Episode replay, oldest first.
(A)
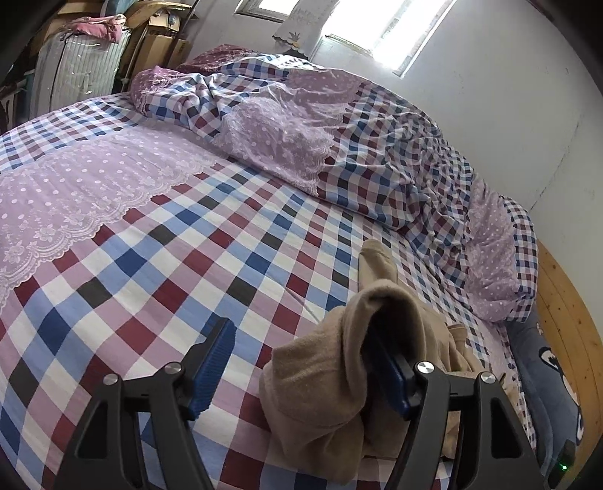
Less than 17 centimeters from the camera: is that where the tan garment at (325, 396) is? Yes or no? Yes.
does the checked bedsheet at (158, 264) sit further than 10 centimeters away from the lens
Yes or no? Yes.
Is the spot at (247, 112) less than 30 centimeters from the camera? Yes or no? No.
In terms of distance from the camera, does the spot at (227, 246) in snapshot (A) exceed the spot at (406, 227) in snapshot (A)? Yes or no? No.
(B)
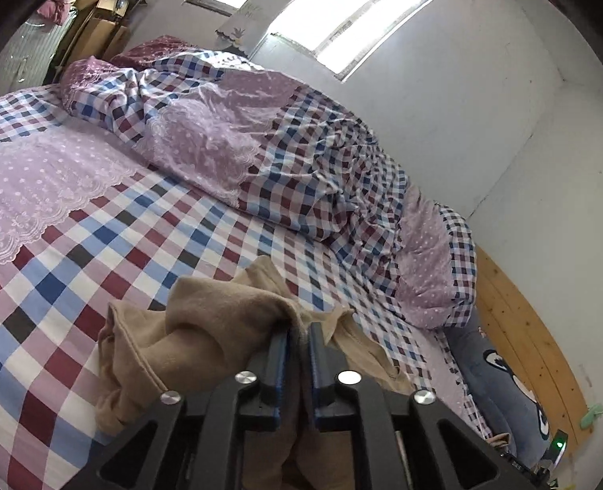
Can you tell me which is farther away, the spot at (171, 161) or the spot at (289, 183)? The spot at (289, 183).
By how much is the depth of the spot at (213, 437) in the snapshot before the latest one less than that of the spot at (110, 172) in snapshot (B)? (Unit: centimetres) 17.6 centimeters.
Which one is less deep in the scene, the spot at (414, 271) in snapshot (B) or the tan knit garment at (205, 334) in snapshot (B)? The tan knit garment at (205, 334) in snapshot (B).
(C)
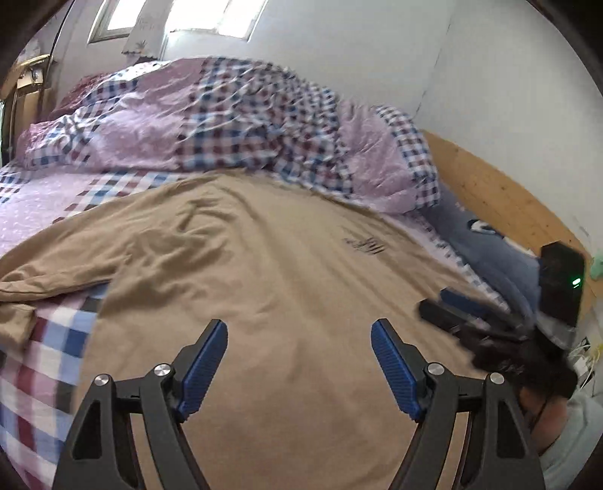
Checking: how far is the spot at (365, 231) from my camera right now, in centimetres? 47.9 centimeters.
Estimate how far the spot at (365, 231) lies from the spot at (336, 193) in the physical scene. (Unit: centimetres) 21.6 centimeters.
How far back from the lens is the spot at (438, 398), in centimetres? 5.4 centimeters.
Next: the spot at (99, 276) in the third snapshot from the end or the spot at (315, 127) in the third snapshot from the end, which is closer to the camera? The spot at (99, 276) in the third snapshot from the end.
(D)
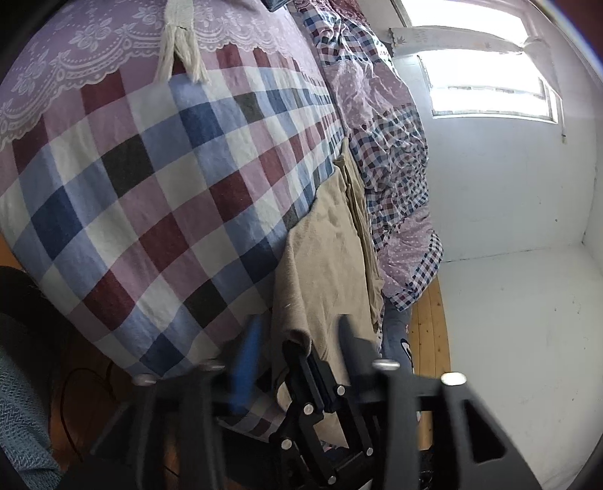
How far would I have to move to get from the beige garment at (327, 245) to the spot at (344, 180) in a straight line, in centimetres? 22.4 centimeters.
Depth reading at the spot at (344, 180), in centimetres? 41.9 centimeters.
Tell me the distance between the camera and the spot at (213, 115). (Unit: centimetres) 11.5 centimeters.
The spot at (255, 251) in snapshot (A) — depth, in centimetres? 26.4 centimeters.
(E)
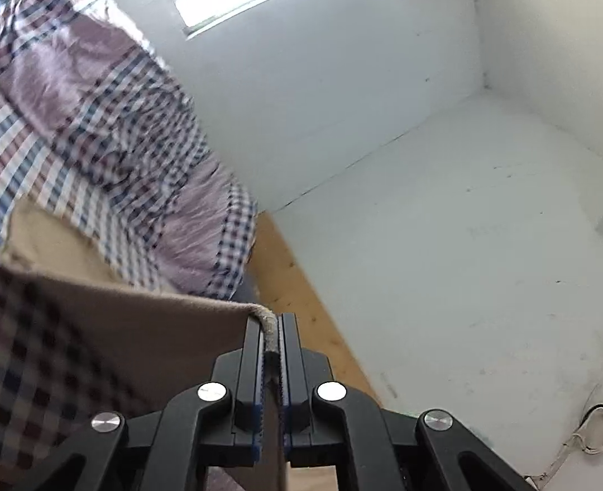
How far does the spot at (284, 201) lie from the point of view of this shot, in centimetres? 214.1 centimeters.
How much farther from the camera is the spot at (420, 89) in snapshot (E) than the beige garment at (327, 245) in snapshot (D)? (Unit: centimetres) 176.5 centimeters.
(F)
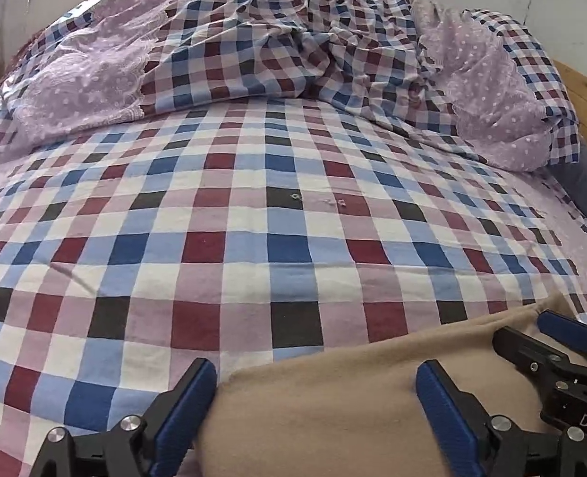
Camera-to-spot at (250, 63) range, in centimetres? 37.5 centimeters.
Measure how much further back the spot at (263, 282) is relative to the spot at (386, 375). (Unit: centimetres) 4.3 centimeters.
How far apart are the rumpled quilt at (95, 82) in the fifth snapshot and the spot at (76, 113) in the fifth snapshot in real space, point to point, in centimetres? 14.1 centimeters.
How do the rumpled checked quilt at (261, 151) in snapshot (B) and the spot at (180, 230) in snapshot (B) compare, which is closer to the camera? The spot at (180, 230) in snapshot (B).
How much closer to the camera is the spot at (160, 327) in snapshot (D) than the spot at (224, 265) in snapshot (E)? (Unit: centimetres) 112.2 centimeters.
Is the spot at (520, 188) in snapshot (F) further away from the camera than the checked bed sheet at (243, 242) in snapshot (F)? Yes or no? Yes.
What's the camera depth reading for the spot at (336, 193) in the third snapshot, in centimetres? 64.4 centimeters.
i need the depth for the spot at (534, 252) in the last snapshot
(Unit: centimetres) 23.3 centimeters.
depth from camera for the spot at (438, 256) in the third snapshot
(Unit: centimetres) 59.6 centimeters.
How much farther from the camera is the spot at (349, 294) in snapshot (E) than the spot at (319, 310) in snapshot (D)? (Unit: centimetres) 141.0 centimeters.
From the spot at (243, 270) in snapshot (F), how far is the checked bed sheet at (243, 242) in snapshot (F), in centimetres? 2.1 centimeters.
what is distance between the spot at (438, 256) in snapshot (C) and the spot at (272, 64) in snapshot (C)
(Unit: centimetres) 92.1 centimeters.
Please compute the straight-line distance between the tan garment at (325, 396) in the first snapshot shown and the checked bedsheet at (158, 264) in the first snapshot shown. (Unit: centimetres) 17.4 centimeters.
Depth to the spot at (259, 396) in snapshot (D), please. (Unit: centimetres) 19.2 centimeters.
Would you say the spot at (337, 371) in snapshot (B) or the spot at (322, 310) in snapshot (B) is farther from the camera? The spot at (322, 310) in snapshot (B).
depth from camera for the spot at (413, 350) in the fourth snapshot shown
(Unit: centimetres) 120.3 centimeters.
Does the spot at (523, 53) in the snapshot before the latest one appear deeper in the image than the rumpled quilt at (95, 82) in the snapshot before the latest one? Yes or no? Yes.
